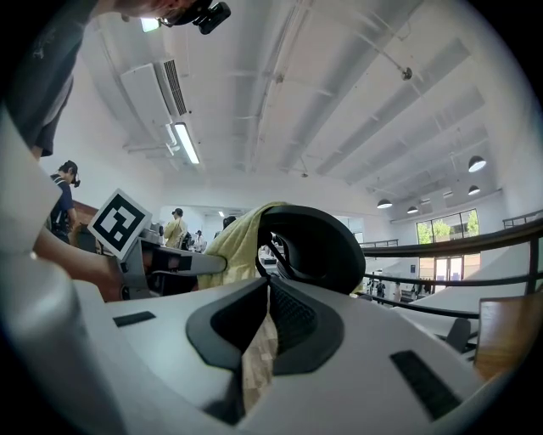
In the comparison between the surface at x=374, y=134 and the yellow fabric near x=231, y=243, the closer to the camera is the yellow fabric near x=231, y=243.
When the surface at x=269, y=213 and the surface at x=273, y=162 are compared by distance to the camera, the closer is the surface at x=269, y=213.
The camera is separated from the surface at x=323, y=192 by 14.4 ft.
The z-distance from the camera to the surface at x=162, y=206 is 11.1 ft.
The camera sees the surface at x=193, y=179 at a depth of 11.8 ft.
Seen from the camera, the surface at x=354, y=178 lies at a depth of 13.7 ft.
